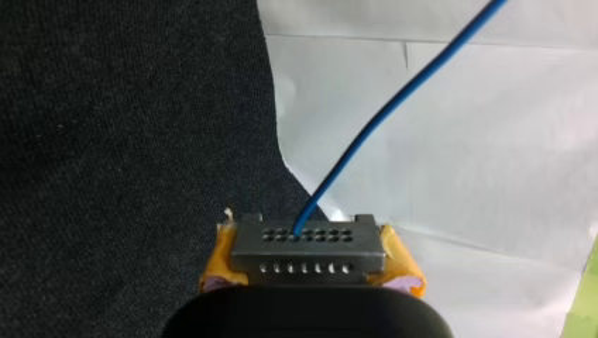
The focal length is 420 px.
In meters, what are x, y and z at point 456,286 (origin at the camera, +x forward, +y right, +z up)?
(0.548, 0.200, -0.136)

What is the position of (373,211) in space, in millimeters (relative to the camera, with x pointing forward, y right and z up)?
(568, 97, -42)

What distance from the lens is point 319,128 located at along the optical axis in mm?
511

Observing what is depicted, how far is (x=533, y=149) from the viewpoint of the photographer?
0.40 metres

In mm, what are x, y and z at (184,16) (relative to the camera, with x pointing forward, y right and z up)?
(363, -100, 141)

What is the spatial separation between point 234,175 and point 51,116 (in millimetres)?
226

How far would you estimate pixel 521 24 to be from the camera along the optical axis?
338mm

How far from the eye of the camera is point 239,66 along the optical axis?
1.486 ft

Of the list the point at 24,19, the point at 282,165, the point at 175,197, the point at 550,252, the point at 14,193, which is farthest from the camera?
the point at 282,165

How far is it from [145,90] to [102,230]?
0.12 m

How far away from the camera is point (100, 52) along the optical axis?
0.990 ft

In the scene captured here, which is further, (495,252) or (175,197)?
(495,252)

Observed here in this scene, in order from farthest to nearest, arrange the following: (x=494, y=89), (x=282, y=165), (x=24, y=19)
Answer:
(x=282, y=165), (x=494, y=89), (x=24, y=19)

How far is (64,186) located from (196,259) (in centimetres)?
16.4

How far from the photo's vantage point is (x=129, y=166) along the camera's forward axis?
0.36m

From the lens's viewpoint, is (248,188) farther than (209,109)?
Yes

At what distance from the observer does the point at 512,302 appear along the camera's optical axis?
1.684 feet

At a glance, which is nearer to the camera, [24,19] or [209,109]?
[24,19]

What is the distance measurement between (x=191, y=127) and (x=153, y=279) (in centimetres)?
14.8

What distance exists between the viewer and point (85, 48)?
0.29 metres

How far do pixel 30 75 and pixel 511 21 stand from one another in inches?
13.73

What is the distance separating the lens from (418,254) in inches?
22.17

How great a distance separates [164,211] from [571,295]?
43.9 centimetres
